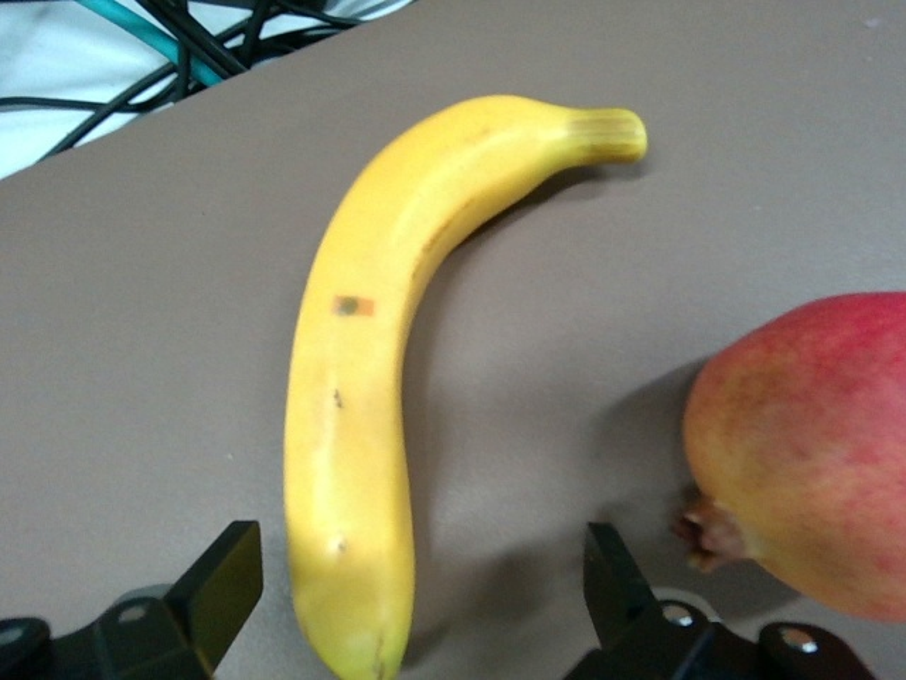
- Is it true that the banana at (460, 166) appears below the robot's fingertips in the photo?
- No.
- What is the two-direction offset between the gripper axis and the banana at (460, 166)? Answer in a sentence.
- Move 0.4 inches to the right and 4.6 inches up.
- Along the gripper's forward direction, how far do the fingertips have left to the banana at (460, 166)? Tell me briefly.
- Approx. 0.5 inches.
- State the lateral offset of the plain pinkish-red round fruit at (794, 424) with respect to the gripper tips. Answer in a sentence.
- My estimate is 3.2 inches to the right.
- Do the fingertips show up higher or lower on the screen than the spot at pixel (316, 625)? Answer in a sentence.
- In the picture, the fingertips appear higher than the spot at pixel (316, 625).
